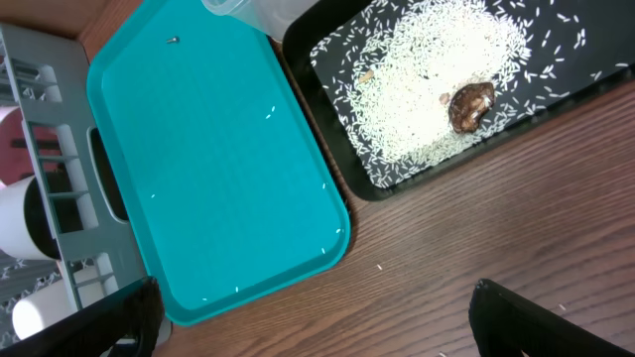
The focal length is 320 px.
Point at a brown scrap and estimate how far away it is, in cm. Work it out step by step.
Location: (470, 104)
Opposite edges: (454, 95), (484, 114)
Apparent span = sqrt((484 - 454)^2 + (114 - 95)^2) = 36 px
True span ≈ 2.9 cm
Depth = focal length * true span / apparent span = 320 * 2.9 / 36 = 25.8 cm
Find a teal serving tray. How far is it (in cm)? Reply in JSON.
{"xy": [197, 159], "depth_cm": 41.1}
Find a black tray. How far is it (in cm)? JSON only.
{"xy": [322, 115], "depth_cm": 33.0}
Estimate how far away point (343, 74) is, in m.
0.323
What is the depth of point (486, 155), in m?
0.272
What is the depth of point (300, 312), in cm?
35.7
